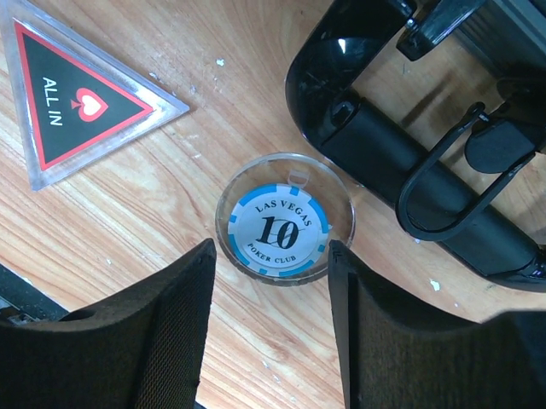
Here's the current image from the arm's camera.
How far is point (20,156) from where the picture was taken?
a) 15.5 cm
b) 29.4 cm
c) 56.0 cm
d) 106.5 cm
Answer: a
Which has the larger depth value, point (361,165) or point (355,71)?
a) point (361,165)
b) point (355,71)
Answer: a
State how much farther from the camera point (9,187) is than point (171,312).
a) 4.6 cm
b) 7.1 cm
Answer: b
the depth at point (108,275)?
a) 8.3 cm
b) 17.4 cm
c) 4.0 cm
d) 36.3 cm
Answer: b
need distance point (171,312) to point (9,187)
a) 22.5 cm
b) 43.0 cm
c) 11.8 cm
Answer: c
depth of point (531,265)
a) 13.2 cm
b) 71.0 cm
c) 23.1 cm
d) 40.5 cm
Answer: a
